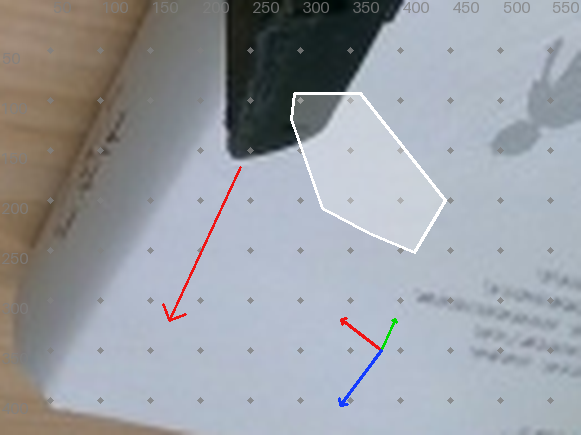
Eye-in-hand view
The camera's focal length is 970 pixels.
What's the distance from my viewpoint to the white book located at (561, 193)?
Approximately 0.165 m.

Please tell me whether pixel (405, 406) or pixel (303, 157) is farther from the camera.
That's pixel (405, 406).

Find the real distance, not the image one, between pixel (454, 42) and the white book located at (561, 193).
Estimated: 0.040 m.

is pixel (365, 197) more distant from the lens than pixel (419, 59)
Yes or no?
yes

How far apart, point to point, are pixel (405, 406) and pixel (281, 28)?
About 0.149 m apart.

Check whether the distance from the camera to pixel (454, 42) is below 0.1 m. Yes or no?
no

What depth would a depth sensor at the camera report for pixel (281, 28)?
0.077 m from the camera.

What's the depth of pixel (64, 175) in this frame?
Pixel (64, 175) sits about 0.205 m away.

